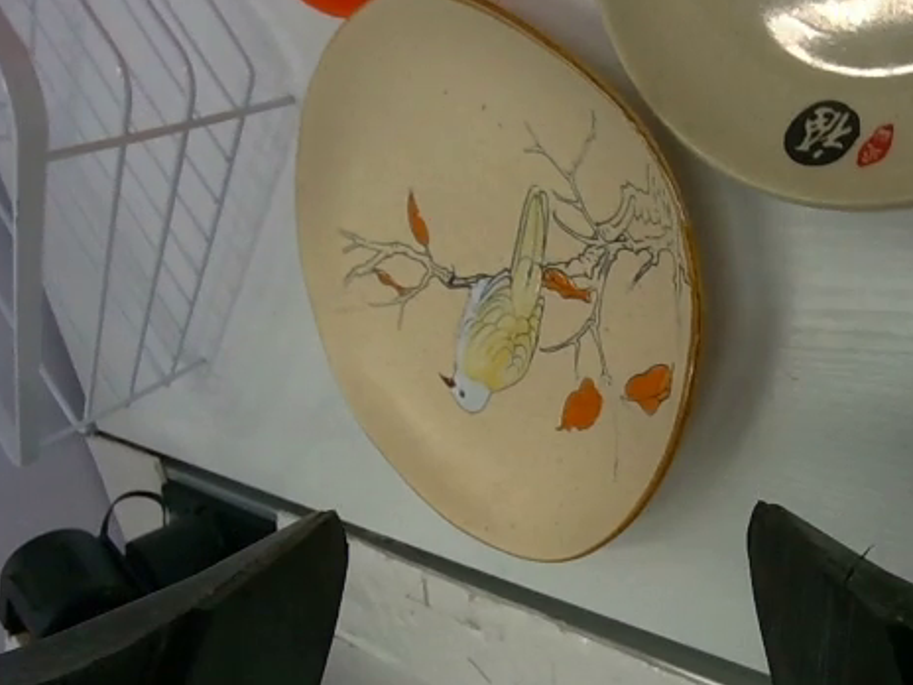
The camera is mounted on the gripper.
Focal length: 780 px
Horizontal centring requires the dish rack located at x=158, y=79 to move toward the right.
Vertical direction in the photo, the tan plate located at x=498, y=247 to the dish rack located at x=158, y=79: up.
Measured against the tan plate located at x=498, y=247, the dish rack located at x=158, y=79 falls to the left in the image.
Judged by distance to the camera, the dish rack located at x=158, y=79 versus the tan plate located at x=498, y=247 is farther.
